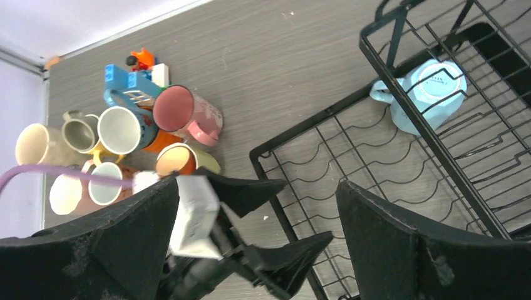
In a list sorted by decreasing x-coordinate, would an object exactly at the image centre come after or before the rack seen at x=358, y=146?
after

Which direction of camera yaw, right or left, would take the rack seen at x=358, y=146 farther from the middle of the image?
left

